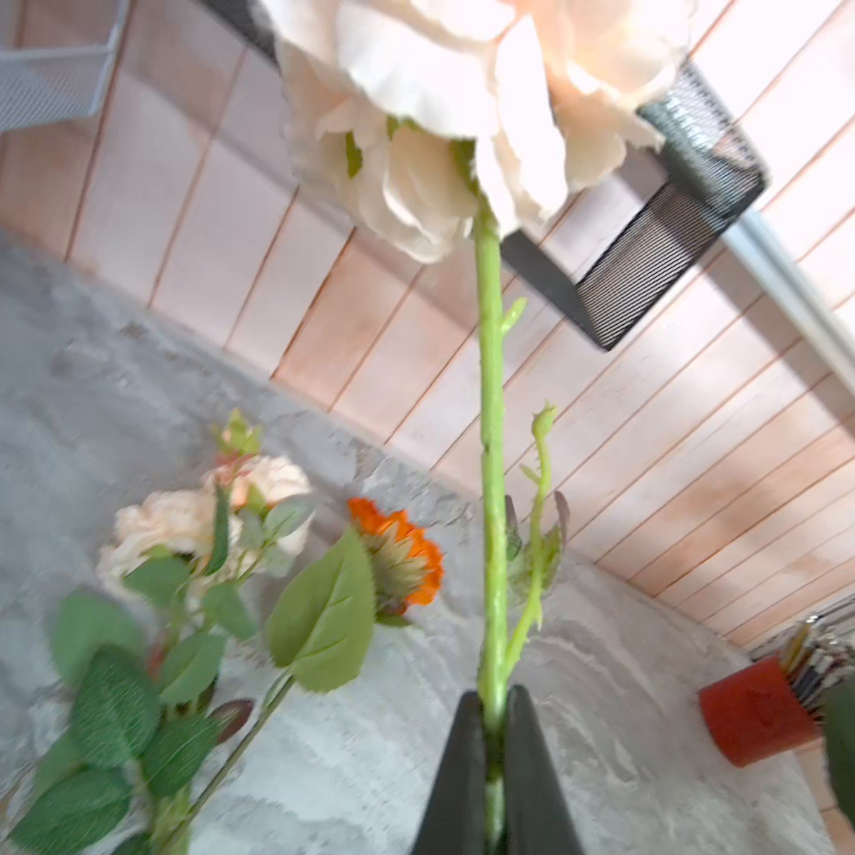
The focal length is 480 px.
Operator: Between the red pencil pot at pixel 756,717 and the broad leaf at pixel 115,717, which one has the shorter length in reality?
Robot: broad leaf
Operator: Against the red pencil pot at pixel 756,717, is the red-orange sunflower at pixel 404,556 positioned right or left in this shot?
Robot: left
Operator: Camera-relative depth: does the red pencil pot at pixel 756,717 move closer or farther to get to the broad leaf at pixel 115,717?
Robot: closer
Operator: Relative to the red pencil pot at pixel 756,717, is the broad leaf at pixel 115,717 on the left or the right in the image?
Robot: left
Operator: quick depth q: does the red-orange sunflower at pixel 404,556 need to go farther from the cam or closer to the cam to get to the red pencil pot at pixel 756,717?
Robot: farther
